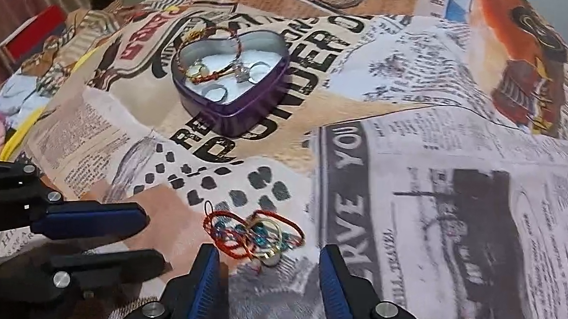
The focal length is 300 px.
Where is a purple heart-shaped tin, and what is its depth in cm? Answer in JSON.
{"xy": [236, 111], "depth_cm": 20.9}
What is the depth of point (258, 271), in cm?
12.9
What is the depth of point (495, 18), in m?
0.39
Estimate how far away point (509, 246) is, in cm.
13.6
